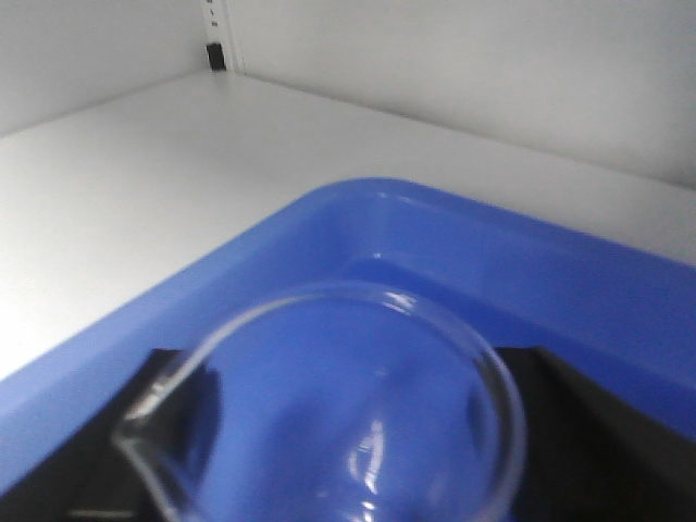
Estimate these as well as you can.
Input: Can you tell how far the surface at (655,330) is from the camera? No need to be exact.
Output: Close to 8 inches.
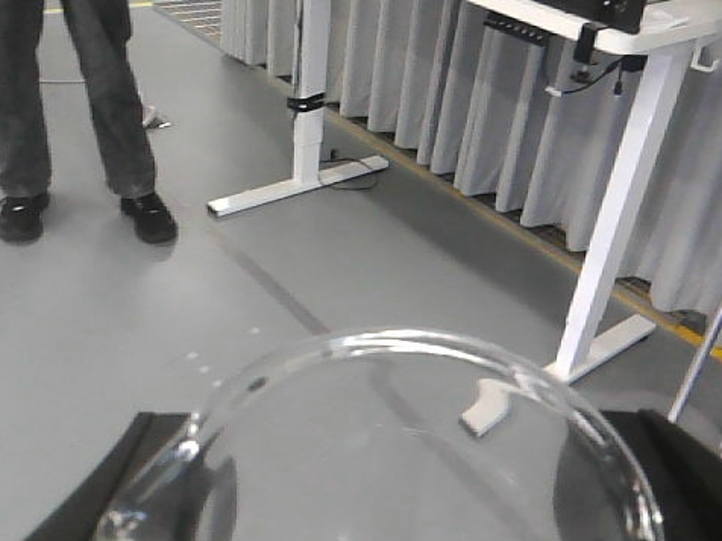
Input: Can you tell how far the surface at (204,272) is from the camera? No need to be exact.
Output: Close to 75 inches.
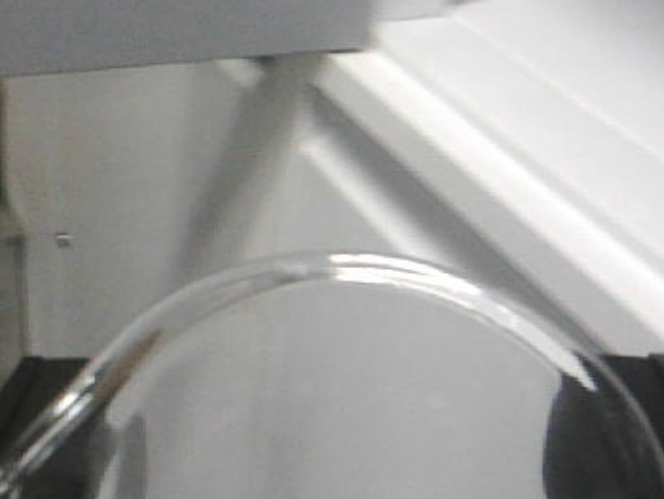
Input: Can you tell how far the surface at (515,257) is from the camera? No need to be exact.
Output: Close to 16 inches.
